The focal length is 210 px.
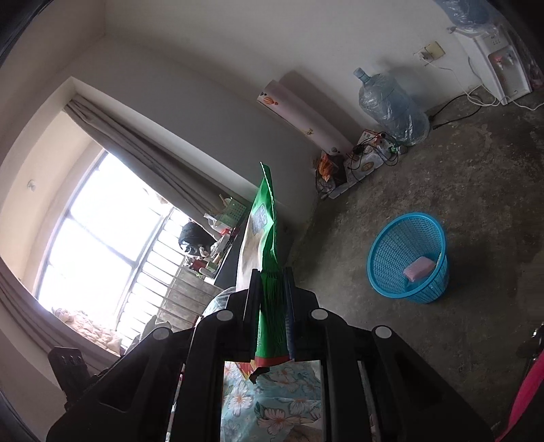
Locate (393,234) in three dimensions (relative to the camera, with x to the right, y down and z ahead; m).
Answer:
(0.389, 0.031, 0.573)

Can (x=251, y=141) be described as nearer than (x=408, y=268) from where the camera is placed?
No

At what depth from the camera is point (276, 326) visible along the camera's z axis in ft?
0.319

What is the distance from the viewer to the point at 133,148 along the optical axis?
51.85 inches

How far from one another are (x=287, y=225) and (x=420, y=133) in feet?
3.777

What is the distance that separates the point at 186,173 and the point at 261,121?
0.713 meters

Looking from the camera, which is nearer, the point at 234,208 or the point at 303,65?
the point at 303,65

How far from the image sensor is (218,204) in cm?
152.7

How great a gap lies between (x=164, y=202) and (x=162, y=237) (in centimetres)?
44.2

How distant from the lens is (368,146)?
1.090 meters

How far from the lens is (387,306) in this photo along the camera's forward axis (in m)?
0.634

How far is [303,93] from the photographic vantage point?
120.5 cm

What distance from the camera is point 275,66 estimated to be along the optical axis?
42.87 inches

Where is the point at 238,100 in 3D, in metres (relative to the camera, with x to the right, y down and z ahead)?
(-0.244, -0.977, 1.421)

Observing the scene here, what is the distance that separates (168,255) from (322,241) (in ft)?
6.392

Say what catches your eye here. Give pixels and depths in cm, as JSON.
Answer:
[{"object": "blue basket", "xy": [381, 245], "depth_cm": 58.5}]

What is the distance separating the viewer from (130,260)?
2.258 meters

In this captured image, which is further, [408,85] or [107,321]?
[107,321]
